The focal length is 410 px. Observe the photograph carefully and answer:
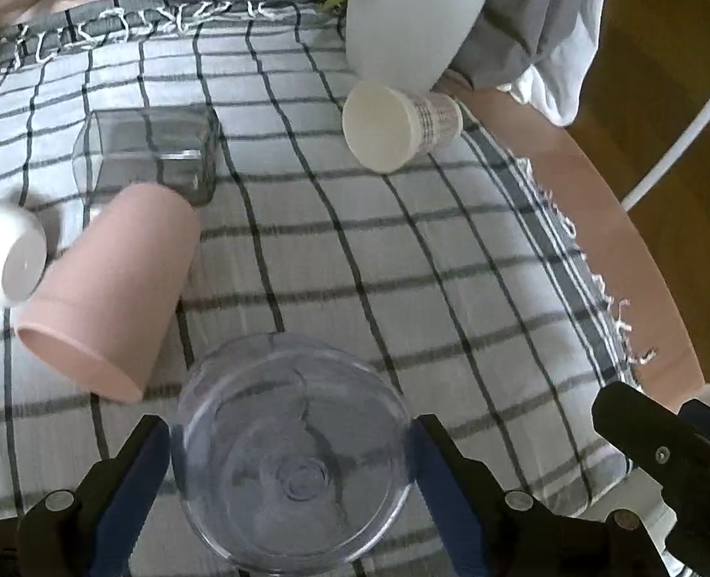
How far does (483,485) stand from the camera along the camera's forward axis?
0.079 metres

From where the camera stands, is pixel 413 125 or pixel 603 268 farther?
pixel 603 268

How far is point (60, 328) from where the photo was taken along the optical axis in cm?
13.3

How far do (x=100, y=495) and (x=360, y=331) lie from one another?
196 millimetres

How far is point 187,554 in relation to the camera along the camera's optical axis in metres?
0.159

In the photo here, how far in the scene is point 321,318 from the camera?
24.8 centimetres

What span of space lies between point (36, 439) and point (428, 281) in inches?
10.74

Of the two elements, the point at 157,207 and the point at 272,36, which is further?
the point at 272,36

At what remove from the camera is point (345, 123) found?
0.324 meters

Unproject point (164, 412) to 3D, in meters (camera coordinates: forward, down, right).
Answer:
(0.193, 0.067, -0.102)

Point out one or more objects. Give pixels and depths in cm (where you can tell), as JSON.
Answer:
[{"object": "square glass", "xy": [152, 156]}, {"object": "white plant pot", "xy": [408, 34], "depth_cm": 34.2}, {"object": "cloth", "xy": [425, 264], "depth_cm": 29.1}, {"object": "paper cup", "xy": [395, 129], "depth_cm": 28.9}, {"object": "clear cup", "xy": [291, 455]}, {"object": "pink cup", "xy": [109, 291], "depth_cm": 15.6}]

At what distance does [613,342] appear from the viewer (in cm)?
31.0

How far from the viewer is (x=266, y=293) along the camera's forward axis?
0.246 m

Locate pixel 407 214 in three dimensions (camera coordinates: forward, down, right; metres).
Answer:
(0.313, -0.058, 0.042)

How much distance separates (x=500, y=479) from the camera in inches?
8.83

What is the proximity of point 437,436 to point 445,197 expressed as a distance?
0.272 metres

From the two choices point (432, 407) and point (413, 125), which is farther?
point (413, 125)

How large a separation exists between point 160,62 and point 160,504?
41.5 centimetres
